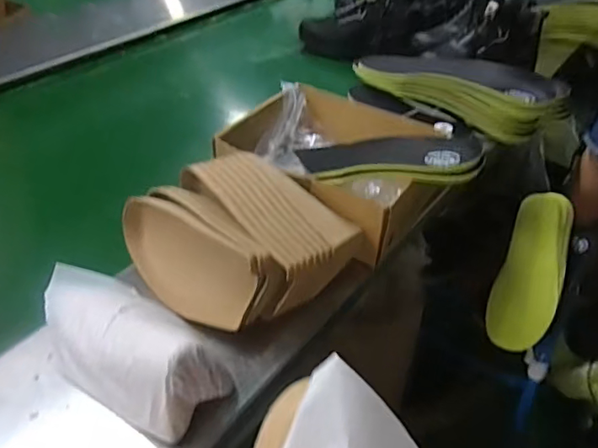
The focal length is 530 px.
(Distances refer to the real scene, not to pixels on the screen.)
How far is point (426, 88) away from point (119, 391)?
0.604 meters

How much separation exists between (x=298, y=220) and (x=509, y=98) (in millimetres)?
379

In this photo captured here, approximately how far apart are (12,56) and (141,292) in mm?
967

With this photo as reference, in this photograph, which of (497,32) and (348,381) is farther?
(497,32)

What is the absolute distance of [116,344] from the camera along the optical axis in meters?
0.498

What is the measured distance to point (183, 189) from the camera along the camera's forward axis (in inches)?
24.40

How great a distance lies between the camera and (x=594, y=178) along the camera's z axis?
124.5cm

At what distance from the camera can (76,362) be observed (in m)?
0.529

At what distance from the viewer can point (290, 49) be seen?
3.851ft

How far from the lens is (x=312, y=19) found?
1.133 m

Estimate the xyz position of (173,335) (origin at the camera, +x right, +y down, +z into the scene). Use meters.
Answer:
(-0.113, 0.100, 0.480)

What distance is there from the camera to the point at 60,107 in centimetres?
117.0

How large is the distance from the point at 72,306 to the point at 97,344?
0.069m

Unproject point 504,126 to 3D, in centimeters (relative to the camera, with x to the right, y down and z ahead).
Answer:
(29.5, -14.0, 76.6)

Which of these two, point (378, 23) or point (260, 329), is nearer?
point (260, 329)

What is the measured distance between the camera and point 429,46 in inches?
43.59

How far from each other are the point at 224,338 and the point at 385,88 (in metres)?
0.499

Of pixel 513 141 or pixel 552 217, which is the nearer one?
pixel 513 141

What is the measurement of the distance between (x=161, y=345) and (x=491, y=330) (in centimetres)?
58.9

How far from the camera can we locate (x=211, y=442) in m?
0.508

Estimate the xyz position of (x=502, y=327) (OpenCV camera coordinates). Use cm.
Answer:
(32.9, 16.7, 86.3)

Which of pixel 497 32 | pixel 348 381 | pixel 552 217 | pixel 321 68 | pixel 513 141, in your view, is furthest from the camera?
pixel 321 68

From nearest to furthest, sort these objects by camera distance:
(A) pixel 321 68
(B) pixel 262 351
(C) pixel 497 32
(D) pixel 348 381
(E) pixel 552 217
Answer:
1. (D) pixel 348 381
2. (B) pixel 262 351
3. (E) pixel 552 217
4. (C) pixel 497 32
5. (A) pixel 321 68
